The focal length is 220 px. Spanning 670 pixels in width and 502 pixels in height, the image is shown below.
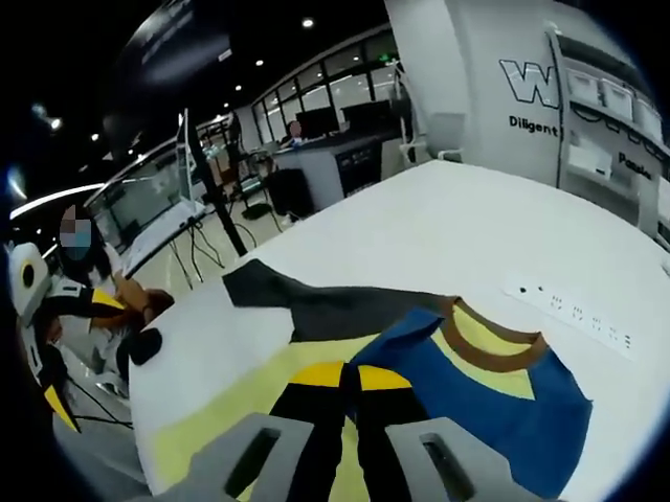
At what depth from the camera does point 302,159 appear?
2.076 m

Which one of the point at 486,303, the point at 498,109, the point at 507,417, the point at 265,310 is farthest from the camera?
the point at 498,109

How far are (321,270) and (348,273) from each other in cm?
4.7

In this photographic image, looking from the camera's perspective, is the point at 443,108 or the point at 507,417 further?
the point at 443,108

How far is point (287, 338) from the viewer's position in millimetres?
261

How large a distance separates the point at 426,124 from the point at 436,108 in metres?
0.214

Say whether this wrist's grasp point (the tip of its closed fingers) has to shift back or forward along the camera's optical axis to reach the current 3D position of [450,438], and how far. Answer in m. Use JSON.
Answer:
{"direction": "back", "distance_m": 0.083}

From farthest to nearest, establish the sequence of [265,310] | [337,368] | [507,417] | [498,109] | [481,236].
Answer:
1. [498,109]
2. [481,236]
3. [265,310]
4. [507,417]
5. [337,368]

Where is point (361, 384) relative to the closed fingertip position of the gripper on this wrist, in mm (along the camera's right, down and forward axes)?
(-5, -4, -45)

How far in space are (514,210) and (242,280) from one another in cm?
60.2

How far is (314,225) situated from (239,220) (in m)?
2.923

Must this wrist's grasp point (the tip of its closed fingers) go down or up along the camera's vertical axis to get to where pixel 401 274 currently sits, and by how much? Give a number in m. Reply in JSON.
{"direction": "up", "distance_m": 0.038}

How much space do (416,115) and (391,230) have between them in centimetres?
208.6

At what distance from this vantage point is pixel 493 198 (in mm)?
463

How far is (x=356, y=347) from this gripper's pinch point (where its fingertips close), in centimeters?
11.0

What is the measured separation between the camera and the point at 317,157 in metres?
1.914

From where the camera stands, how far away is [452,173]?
25.58 inches

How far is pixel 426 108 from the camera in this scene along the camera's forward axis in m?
1.703

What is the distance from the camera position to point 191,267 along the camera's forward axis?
2.119m

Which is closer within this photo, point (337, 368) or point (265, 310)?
point (337, 368)

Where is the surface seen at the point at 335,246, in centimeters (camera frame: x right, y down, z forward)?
(-2.2, -3.0, 41.1)

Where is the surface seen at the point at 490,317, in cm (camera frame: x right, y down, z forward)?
(17.3, 6.6, 22.2)

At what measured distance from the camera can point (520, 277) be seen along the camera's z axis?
0.254 meters

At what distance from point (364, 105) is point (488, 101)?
1.838 m

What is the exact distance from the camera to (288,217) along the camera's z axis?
8.169 feet

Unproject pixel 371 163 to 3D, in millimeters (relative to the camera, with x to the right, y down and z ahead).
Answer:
(236, -986, 2044)

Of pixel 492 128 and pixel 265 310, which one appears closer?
pixel 265 310
